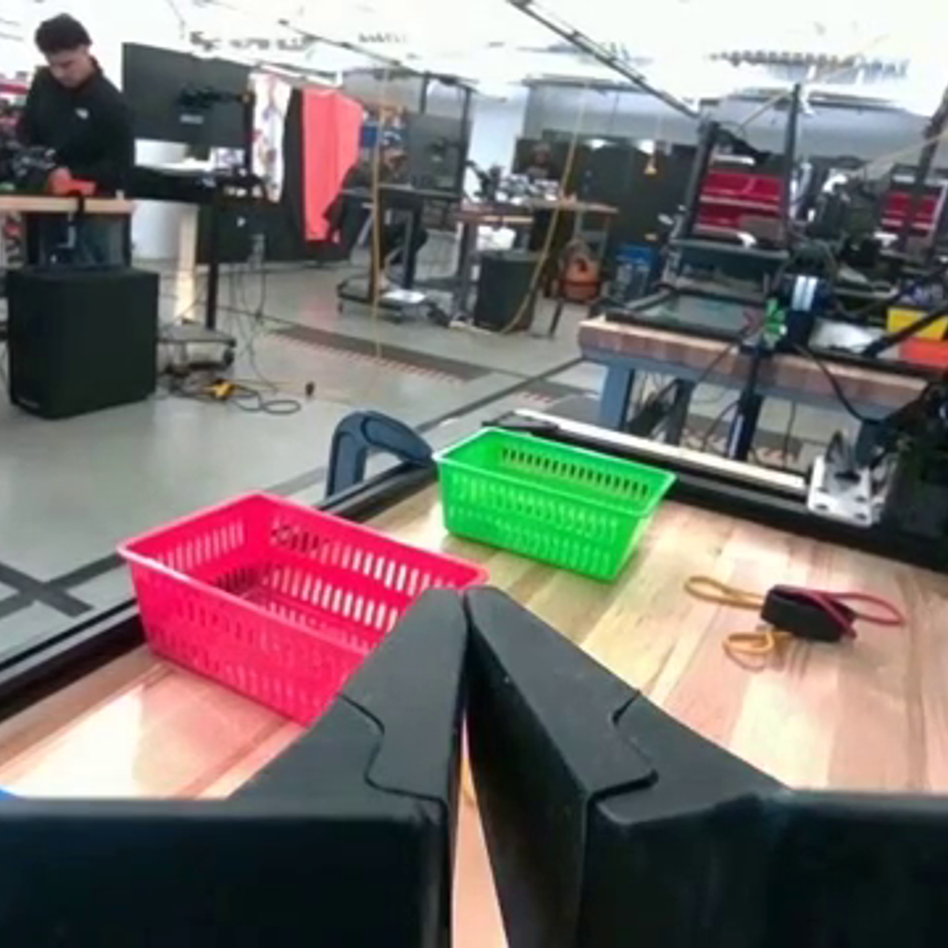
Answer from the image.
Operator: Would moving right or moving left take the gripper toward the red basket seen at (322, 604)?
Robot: left
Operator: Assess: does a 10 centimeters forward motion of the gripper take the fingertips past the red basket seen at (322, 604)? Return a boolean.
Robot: False
